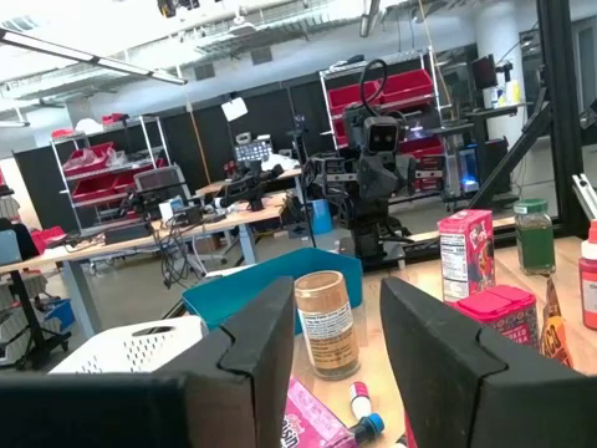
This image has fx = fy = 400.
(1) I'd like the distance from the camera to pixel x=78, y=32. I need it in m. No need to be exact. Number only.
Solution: 3.7
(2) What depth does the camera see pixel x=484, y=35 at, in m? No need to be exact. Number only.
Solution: 4.2
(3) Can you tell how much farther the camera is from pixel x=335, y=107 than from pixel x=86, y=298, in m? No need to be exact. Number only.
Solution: 1.6
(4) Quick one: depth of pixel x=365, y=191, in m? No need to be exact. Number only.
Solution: 0.6
